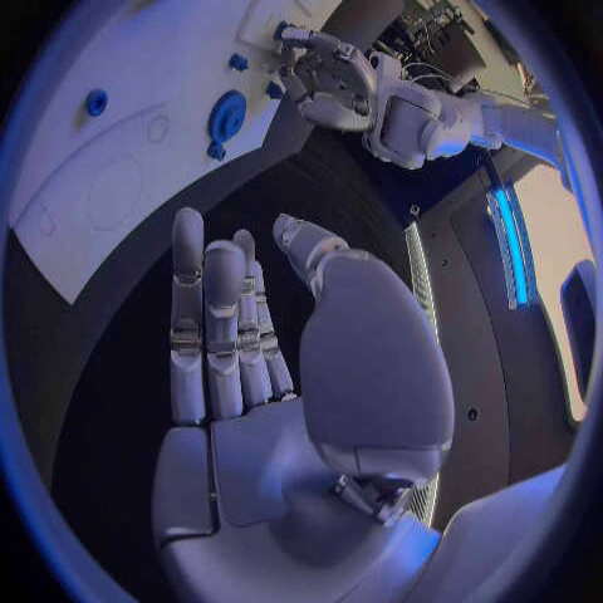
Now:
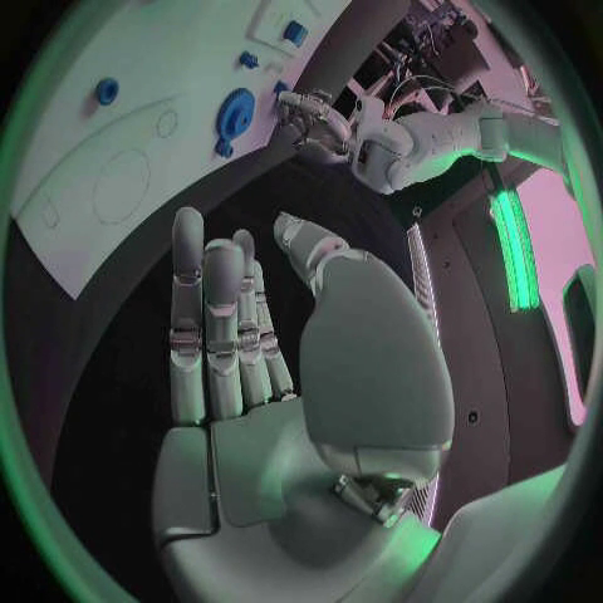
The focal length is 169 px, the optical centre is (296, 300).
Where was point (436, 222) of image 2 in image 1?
[434, 221]
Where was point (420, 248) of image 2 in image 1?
[418, 246]
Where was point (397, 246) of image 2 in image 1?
[396, 246]
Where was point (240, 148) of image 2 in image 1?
[233, 150]
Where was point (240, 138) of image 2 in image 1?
[232, 140]
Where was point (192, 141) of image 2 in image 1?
[184, 145]
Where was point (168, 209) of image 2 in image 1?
[162, 212]
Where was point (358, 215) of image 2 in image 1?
[356, 215]
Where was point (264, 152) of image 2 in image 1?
[259, 153]
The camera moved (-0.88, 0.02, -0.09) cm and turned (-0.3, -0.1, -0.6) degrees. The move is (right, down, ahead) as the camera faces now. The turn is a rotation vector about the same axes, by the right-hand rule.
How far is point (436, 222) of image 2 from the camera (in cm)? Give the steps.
Match in image 1: (434, 221)
Lens distortion: too large to triangulate
Estimated depth: about 149.4 cm
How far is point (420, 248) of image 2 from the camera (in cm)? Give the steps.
Match in image 1: (418, 246)
Lens distortion: too large to triangulate
Estimated depth: about 157.4 cm
